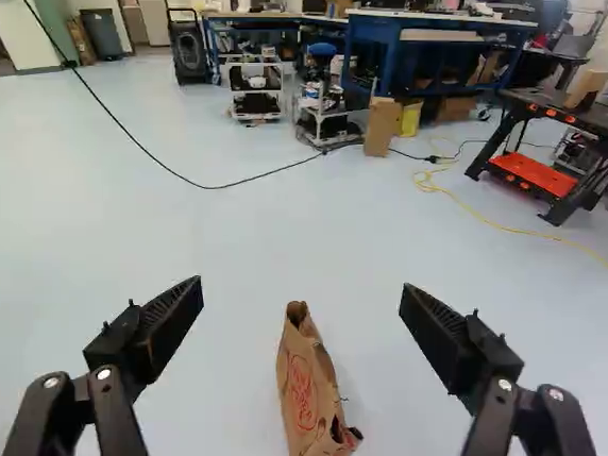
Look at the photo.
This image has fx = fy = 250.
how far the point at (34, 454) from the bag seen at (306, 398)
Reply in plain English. Estimated: 2.4 feet.
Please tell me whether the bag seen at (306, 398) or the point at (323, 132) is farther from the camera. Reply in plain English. The point at (323, 132) is the farther one.
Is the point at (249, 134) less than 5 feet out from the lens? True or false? false
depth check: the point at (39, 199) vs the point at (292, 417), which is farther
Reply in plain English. I think the point at (39, 199).
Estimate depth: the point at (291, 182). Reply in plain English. About 6.3 feet.
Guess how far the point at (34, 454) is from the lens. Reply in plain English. Depth: 0.2 feet.
